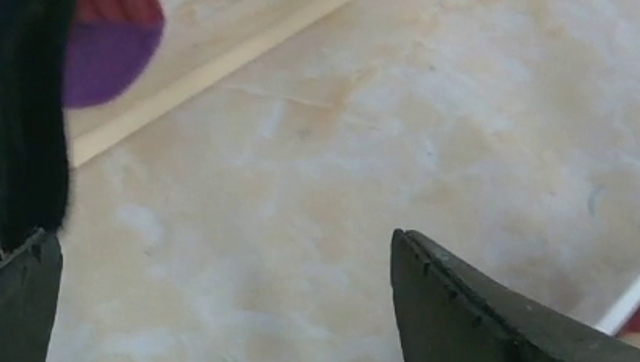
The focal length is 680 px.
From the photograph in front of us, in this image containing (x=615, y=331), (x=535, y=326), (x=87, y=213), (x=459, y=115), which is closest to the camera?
(x=535, y=326)

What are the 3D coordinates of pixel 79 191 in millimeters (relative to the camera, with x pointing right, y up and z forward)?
(-115, -5, 312)

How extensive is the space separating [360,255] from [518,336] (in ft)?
0.785

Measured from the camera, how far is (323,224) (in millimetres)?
334

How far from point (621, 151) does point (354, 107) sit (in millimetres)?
149

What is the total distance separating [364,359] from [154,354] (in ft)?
0.305

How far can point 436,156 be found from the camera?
365mm

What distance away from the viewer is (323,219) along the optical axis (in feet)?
1.101

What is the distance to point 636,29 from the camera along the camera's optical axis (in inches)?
17.16

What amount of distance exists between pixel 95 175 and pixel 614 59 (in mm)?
305

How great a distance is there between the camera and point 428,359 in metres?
0.126

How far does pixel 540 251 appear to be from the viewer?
13.99 inches

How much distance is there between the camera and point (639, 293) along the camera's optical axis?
0.852 feet

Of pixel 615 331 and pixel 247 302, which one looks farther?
pixel 247 302

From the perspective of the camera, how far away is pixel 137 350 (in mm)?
289

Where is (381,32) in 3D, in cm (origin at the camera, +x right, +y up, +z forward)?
(3.3, 8.5, 39.2)

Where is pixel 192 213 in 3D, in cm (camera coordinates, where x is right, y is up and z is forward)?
(-6.1, -1.5, 32.1)

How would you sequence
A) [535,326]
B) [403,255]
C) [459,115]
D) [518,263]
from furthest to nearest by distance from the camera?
[459,115] → [518,263] → [403,255] → [535,326]

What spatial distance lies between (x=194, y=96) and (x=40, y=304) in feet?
0.748

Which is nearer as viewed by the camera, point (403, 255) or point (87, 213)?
point (403, 255)

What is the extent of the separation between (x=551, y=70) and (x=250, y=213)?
0.199m

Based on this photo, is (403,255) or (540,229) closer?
(403,255)

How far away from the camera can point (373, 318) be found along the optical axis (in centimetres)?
32.1
